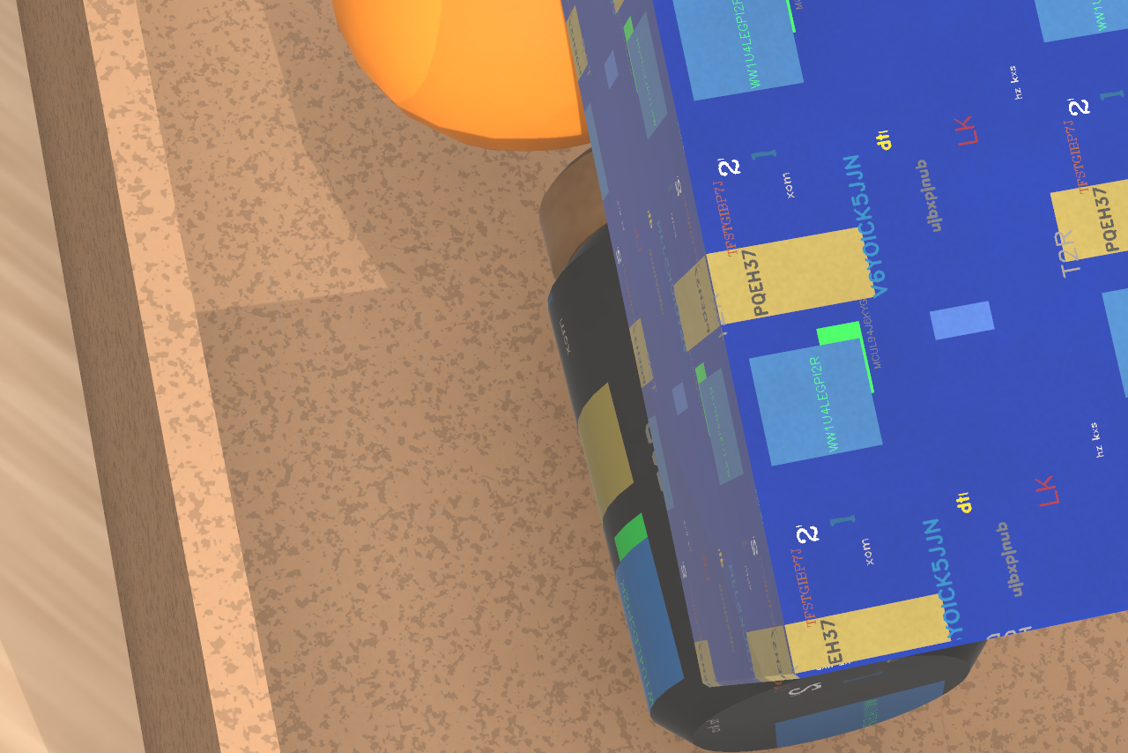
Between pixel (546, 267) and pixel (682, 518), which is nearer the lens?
pixel (682, 518)

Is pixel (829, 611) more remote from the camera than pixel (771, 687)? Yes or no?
no

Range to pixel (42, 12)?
approx. 0.43 meters

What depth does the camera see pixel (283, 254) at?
approx. 0.48 meters

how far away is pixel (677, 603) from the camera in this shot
approx. 0.41 meters

